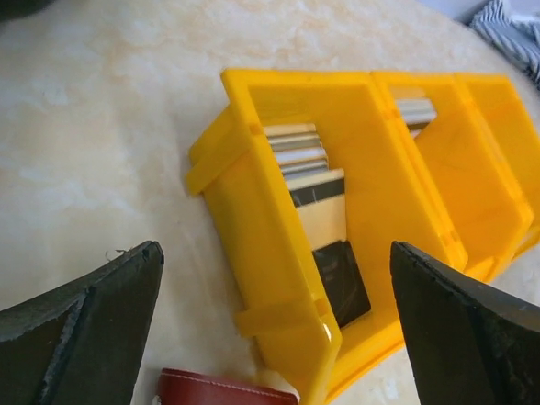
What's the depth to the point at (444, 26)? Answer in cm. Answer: Roughly 56.6 centimeters
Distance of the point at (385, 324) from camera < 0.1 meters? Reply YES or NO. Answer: NO
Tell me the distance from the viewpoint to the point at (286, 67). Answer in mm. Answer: Roughly 342 millimeters
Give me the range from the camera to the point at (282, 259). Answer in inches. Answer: Roughly 7.4 inches
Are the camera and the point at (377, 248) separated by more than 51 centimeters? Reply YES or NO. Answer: NO
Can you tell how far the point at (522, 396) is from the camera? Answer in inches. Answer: Roughly 2.7 inches
